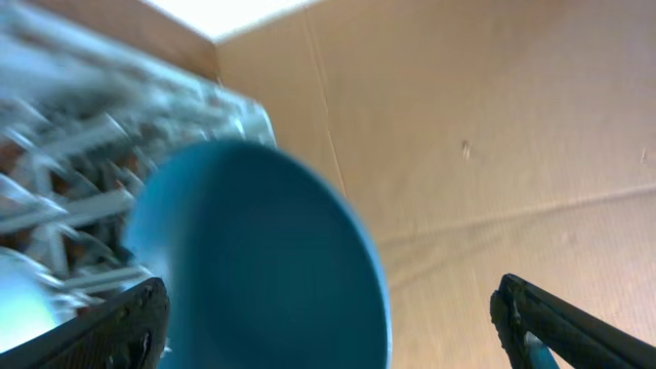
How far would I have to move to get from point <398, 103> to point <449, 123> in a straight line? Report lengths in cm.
8.4
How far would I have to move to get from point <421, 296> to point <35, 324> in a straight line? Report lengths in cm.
47.1
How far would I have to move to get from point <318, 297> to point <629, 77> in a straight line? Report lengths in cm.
51.4
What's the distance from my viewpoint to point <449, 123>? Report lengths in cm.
50.2
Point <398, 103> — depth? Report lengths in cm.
52.0
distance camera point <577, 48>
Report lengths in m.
0.455
